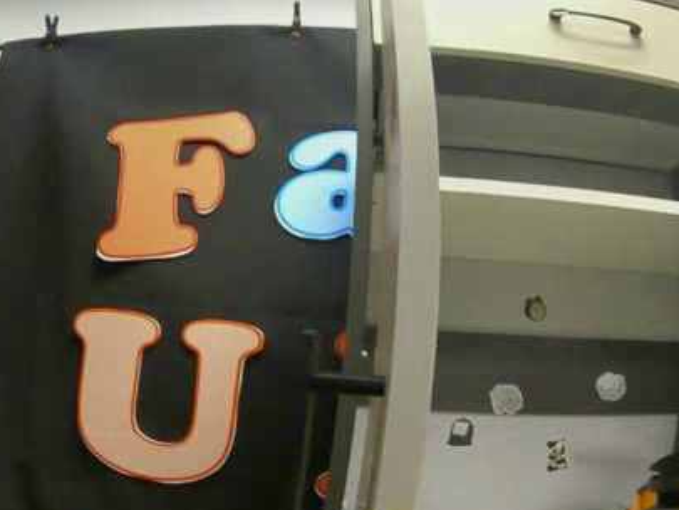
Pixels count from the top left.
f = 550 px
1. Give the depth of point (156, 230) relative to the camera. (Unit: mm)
about 855 mm
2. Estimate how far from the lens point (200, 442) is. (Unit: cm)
about 77.0 cm
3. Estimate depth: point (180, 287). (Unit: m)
about 0.831 m
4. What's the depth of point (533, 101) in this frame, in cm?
about 58.0 cm
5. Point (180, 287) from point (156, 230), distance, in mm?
about 120 mm
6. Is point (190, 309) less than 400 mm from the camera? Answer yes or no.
no
